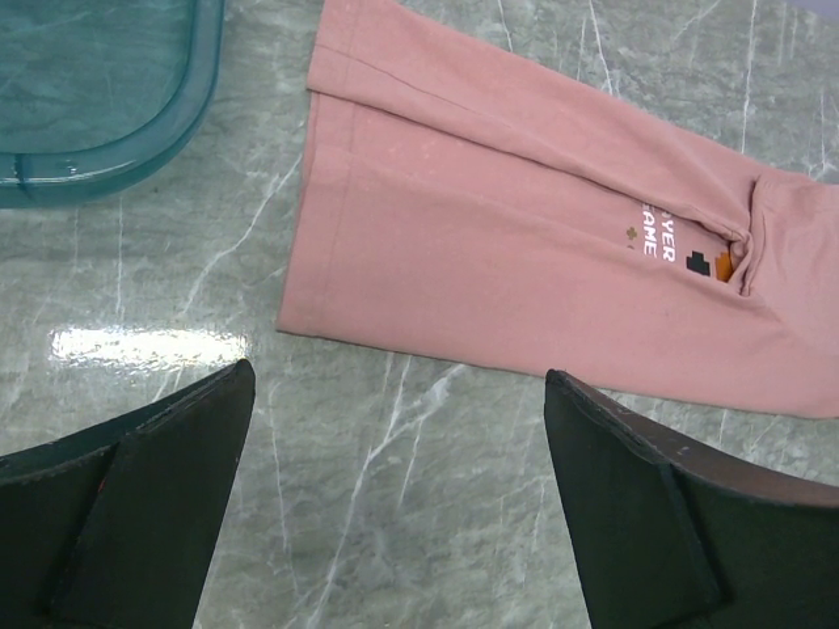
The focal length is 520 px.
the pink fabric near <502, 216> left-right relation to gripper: right
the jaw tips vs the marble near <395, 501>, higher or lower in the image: higher
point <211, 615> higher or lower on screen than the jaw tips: lower
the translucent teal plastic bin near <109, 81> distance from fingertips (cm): 29.4
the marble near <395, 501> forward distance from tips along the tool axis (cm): 3.7
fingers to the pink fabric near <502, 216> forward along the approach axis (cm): 22.7
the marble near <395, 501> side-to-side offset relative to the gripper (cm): left: 0.9
